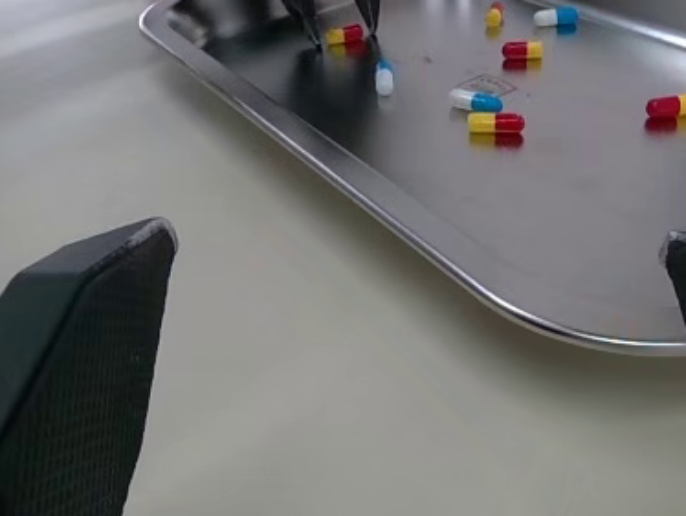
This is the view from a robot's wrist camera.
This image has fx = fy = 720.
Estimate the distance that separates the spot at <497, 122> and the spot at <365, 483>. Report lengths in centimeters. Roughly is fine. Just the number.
15
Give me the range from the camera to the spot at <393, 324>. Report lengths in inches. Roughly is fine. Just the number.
7
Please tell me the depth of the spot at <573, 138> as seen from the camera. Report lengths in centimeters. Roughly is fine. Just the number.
25
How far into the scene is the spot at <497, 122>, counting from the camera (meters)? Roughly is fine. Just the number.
0.25
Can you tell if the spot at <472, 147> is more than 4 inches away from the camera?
yes
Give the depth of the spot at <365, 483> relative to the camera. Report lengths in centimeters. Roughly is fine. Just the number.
15
